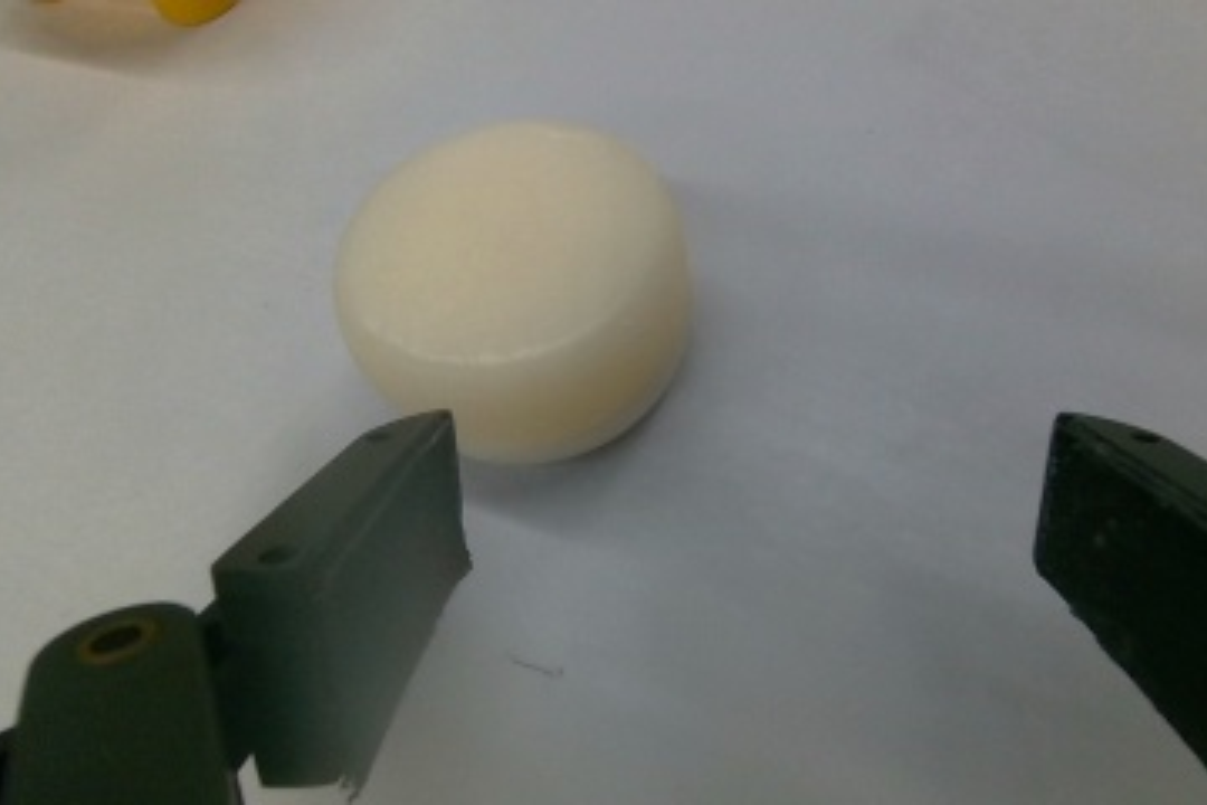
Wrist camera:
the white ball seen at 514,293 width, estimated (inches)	2.5
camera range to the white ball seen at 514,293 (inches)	5.0
